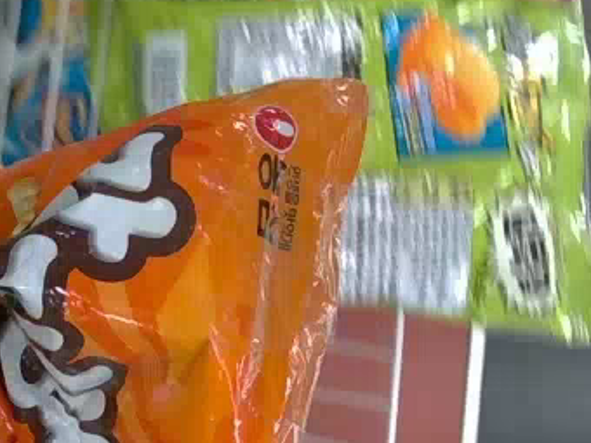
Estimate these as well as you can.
- Tell me the distance between the camera and the spot at pixel (369, 70). I need it in cm.
- roughly 31.6cm
- Depth of the spot at pixel (4, 396) from the viewer in cm?
- roughly 15.5cm
- distance from the spot at pixel (369, 70) to the spot at pixel (484, 216) in cm?
- roughly 8.2cm
- Work out how far the spot at pixel (484, 216) is from the camera's viewpoint. I need it in cm.
- roughly 30.2cm
- Which is closest to the camera between the spot at pixel (503, 211) and the spot at pixel (70, 412)?
- the spot at pixel (70, 412)
- The spot at pixel (4, 396) is how far from the spot at pixel (487, 119) in cm?
- roughly 23.6cm
- what depth is the spot at pixel (138, 367) at
I need it in cm.
- roughly 14.4cm
- what is distance between the spot at pixel (503, 211) and the spot at pixel (138, 367)
I need it in cm.
- roughly 20.3cm
